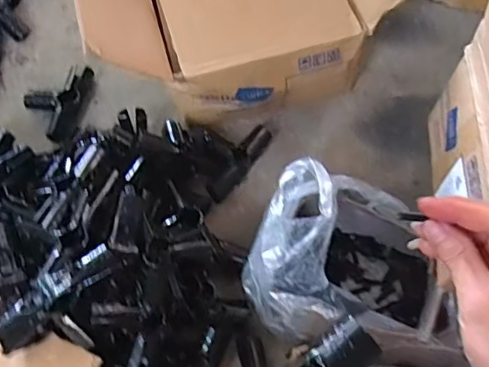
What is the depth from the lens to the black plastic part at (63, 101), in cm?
87.1
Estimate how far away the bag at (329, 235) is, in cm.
69.3
